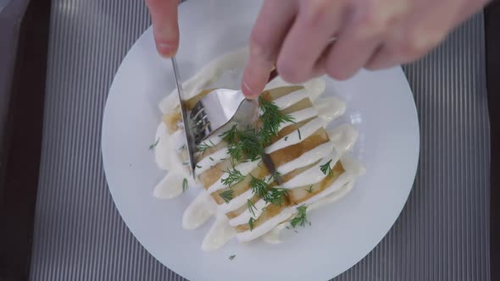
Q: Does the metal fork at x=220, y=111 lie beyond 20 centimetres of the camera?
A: Yes.
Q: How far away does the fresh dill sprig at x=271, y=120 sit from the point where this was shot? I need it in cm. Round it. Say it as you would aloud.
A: Forty-five centimetres.
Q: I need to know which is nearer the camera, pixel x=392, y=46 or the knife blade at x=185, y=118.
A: Pixel x=392, y=46.
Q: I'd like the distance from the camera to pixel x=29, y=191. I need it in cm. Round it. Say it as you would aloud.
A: Forty-eight centimetres.
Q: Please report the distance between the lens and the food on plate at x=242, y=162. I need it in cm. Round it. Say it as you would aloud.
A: Forty-five centimetres.
